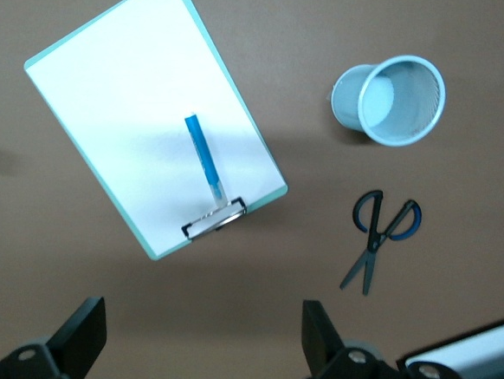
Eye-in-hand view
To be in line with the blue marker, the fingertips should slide 2.5 cm left.
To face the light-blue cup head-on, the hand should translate 22.2 cm right and 13.8 cm up.
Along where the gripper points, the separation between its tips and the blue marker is 27.7 cm.
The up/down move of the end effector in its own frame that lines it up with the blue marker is 8.6 cm up.
